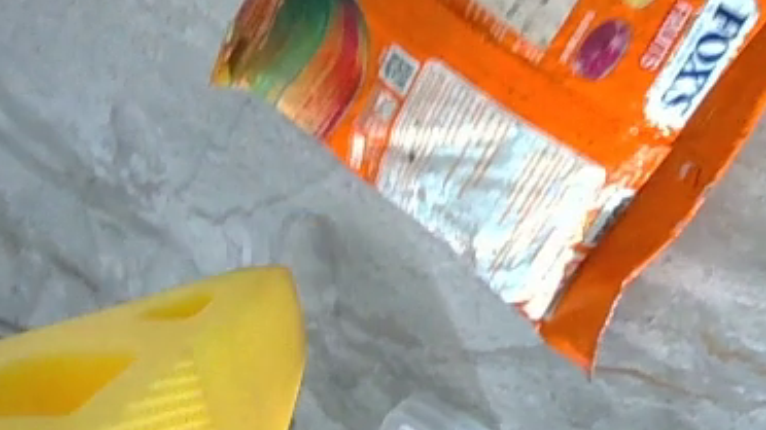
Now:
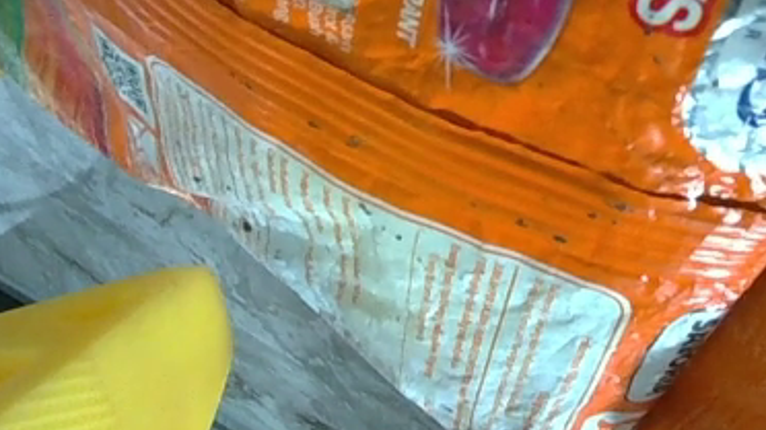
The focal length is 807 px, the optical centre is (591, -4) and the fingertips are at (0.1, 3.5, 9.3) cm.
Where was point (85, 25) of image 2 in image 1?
[382, 48]
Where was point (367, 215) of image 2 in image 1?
[517, 129]
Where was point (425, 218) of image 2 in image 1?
[542, 130]
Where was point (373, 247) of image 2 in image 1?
[509, 147]
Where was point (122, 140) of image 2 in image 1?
[360, 109]
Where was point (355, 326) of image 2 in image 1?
[469, 199]
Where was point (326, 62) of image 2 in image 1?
[527, 66]
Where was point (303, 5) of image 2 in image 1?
[526, 46]
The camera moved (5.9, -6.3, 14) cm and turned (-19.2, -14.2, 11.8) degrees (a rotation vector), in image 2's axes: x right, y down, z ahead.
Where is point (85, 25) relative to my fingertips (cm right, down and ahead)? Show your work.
In image 1: (382, 48)
Lens distortion: small
With the camera's turn undone = (382, 48) rotated by (19.2, 14.2, -11.8) degrees = (571, -203)
Parallax in x = 571 - 85 = 486 px
Pixels from centre = 571 - 591 = -20 px
Depth = (focal length × move right - pixels from centre × move ahead) / parallax = (807 × 5.9 - (-20) × 14) / 486 = (4761.3 - (-280)) / 486 = 5041.3 / 486 = 10.4 cm
Right of the camera = (x - centre x) × depth / focal length = (85 - 591) × 10.4 / 807 = -6.5 cm
Down from the camera = (y - centre y) × depth / focal length = (25 - (-4)) × 10.4 / 807 = 0.4 cm
From the fingertips = (right, down, depth) - fingertips = (-6.5, 0.4, 10.4) - (0.1, 3.5, 9.3) = (-6.6, -3.1, 1.1) cm
Between the fingers? no
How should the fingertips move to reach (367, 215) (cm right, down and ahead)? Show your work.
In image 1: (517, 129)
Lens distortion: small
With the camera's turn undone = (517, 129) rotated by (19.2, 14.2, -11.8) degrees = (720, -152)
Parallax in y = -152 - 215 = -367 px
Pixels from centre = -152 - (-4) = -148 px
Depth = (focal length × move down - pixels from centre × move ahead) / parallax = (807 × (-6.3) - (-148) × 14) / (-367) = (-5084.1 - (-2072)) / (-367) = -3012.1 / (-367) = 8.2 cm
Right of the camera = (x - centre x) × depth / focal length = (367 - 591) × 8.2 / 807 = -2.3 cm
Down from the camera = (y - centre y) × depth / focal length = (215 - (-4)) × 8.2 / 807 = 2.2 cm
From the fingertips = (right, down, depth) - fingertips = (-2.3, 2.2, 8.2) - (0.1, 3.5, 9.3) = (-2.4, -1.3, -1.1) cm
Between the fingers? maybe
